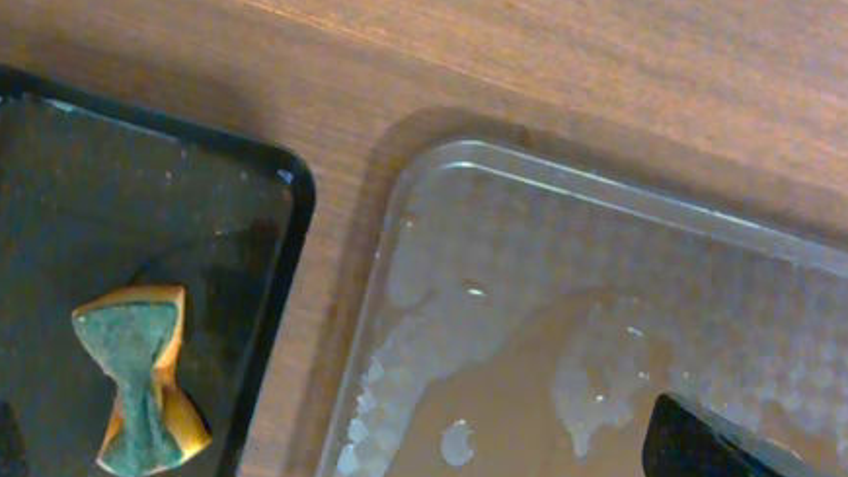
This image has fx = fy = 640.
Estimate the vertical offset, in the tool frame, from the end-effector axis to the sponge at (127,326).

0.117 metres down.

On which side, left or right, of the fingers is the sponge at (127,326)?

Left.

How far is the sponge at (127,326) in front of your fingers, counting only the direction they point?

0.185 metres.

